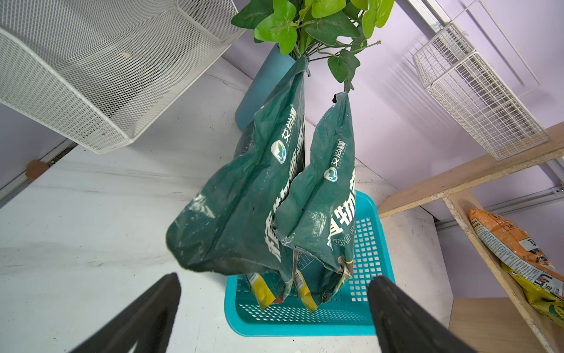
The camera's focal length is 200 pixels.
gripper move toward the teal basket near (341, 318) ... Right 11 cm, down 27 cm, forward 13 cm.
